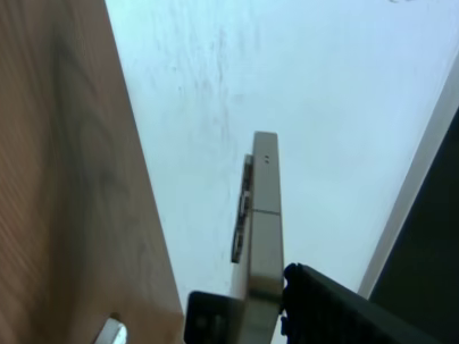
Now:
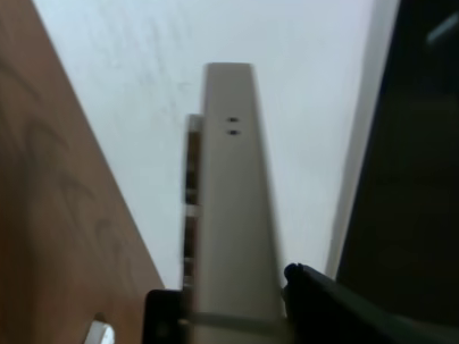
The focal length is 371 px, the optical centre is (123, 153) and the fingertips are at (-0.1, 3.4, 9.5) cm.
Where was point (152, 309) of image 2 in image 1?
[194, 306]
